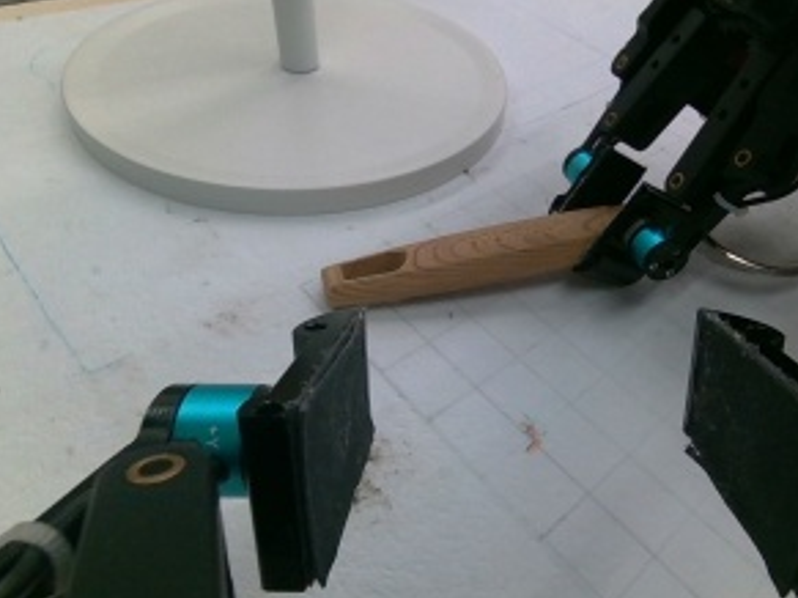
how wide the wooden handle is? Use a full sentence.
Answer: The estimated width of the wooden handle is 2.0 cm.
what depth is the wooden handle at
Use a full sentence.
Answer: The camera sees the wooden handle at a depth of 21.0 cm.
What's the overall length of the wooden handle? Use a full sentence.
Answer: The true length of the wooden handle, not its pixel size, is 9.7 cm.
